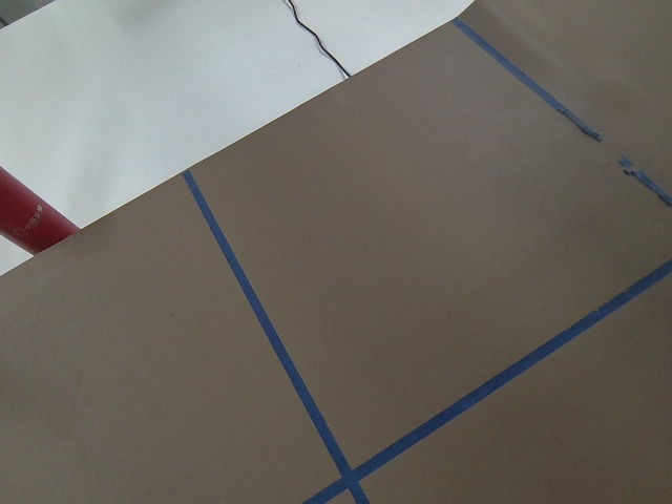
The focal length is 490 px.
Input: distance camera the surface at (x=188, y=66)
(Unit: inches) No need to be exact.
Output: 33 inches
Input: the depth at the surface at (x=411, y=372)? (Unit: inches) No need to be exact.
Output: 18 inches
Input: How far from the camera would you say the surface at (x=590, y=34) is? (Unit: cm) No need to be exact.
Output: 59 centimetres
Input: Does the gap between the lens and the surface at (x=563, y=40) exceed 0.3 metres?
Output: yes
